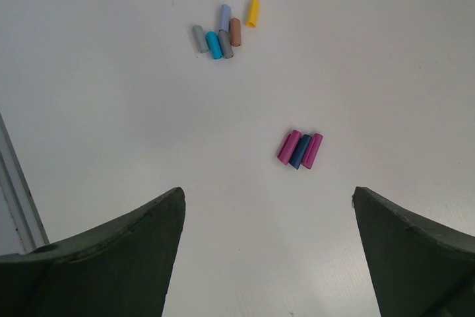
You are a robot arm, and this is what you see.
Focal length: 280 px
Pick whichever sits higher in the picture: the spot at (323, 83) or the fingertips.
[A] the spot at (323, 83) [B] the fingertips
[A] the spot at (323, 83)
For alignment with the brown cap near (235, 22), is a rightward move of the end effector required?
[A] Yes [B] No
[B] No
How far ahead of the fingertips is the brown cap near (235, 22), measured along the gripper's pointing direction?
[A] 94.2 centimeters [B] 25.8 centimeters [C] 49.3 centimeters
[B] 25.8 centimeters
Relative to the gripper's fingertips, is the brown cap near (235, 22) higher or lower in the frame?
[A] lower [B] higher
[B] higher
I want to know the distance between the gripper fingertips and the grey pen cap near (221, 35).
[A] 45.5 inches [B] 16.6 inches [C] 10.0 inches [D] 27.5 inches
[C] 10.0 inches
